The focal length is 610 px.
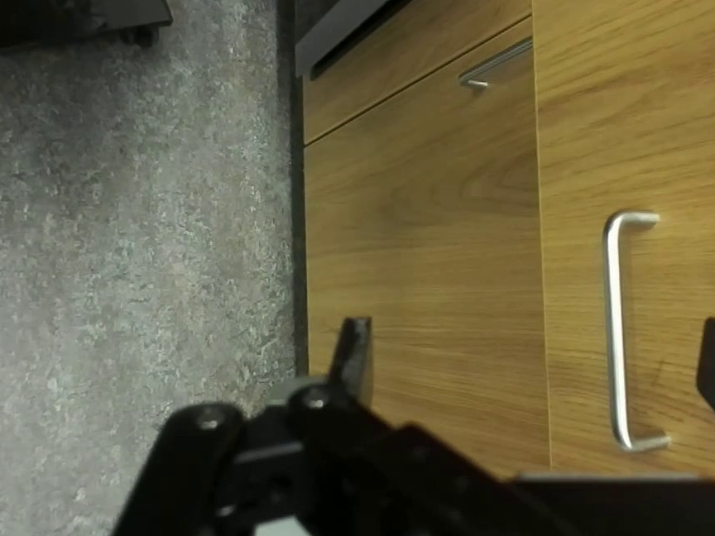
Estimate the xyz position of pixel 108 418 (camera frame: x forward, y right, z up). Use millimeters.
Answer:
(849, -329, -200)

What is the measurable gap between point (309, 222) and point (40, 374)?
0.39 meters

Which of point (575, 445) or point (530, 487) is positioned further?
point (575, 445)

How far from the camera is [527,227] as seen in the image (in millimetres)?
436

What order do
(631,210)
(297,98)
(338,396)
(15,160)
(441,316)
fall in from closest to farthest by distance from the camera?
(338,396) < (631,210) < (441,316) < (15,160) < (297,98)

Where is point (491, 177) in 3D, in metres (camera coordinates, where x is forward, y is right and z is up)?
(0.473, 0.106, 0.072)

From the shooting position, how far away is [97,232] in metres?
0.85

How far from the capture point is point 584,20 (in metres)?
0.30

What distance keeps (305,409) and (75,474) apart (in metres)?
0.84

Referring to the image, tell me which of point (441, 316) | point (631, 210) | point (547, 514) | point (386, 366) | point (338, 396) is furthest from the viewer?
point (386, 366)

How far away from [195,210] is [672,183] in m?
0.74

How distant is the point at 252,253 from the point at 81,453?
0.35 metres

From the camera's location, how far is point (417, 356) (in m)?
0.58

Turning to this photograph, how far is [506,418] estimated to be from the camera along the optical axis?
1.511 ft

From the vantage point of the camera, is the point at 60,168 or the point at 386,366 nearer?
the point at 386,366

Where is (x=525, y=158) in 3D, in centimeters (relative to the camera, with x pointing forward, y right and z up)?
(43.9, 12.4, 8.1)

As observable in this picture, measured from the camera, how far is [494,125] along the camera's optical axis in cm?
47.1

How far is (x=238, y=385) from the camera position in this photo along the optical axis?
2.989ft

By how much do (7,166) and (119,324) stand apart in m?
0.24

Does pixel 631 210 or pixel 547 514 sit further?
pixel 631 210

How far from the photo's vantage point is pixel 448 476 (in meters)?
0.09

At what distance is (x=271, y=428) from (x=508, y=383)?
1.209 ft

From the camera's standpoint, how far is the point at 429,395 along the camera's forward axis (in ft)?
1.83
